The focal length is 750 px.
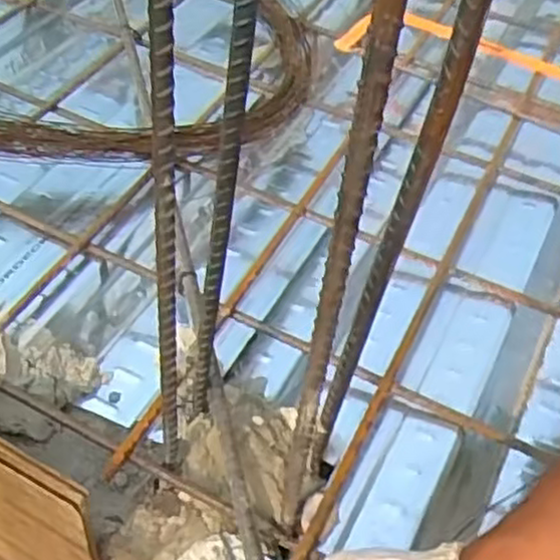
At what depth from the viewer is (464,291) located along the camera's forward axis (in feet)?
2.26

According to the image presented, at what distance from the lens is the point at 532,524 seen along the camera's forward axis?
32.1 cm

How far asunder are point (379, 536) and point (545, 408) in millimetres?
213

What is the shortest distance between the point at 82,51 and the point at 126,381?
0.55 meters

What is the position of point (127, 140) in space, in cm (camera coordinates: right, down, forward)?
(-14.6, -13.4, 70.7)

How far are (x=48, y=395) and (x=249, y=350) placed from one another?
0.18 m

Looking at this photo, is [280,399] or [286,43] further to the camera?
[286,43]

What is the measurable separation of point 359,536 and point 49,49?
75.9 centimetres

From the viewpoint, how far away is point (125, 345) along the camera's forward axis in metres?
0.67

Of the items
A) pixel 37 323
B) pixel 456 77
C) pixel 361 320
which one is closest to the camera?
pixel 456 77

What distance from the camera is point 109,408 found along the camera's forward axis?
622mm

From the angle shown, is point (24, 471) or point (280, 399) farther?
point (280, 399)

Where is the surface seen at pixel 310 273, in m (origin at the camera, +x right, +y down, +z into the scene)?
(0.031, -0.007, 0.777)

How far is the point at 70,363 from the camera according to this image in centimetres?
62.5

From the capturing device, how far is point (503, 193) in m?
0.78

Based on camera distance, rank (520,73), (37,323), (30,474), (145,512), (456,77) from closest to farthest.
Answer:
1. (456,77)
2. (30,474)
3. (145,512)
4. (37,323)
5. (520,73)

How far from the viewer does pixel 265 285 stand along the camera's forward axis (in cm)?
78.7

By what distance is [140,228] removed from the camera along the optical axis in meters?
0.69

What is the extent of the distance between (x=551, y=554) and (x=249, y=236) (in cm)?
50.7

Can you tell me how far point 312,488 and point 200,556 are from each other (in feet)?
0.31

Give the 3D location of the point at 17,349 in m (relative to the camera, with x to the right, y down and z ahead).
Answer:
(-0.213, 0.056, 0.597)

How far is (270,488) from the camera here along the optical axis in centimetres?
53.7
